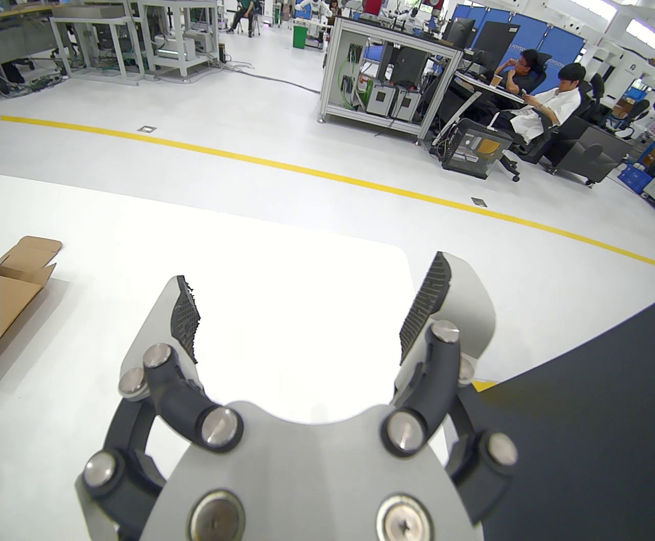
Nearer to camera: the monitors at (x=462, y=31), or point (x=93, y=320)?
Point (x=93, y=320).
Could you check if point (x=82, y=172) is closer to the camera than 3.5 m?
Yes.
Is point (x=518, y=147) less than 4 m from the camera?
Yes.
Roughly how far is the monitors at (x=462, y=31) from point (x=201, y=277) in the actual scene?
3.56 m.
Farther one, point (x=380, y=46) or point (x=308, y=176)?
Point (x=380, y=46).
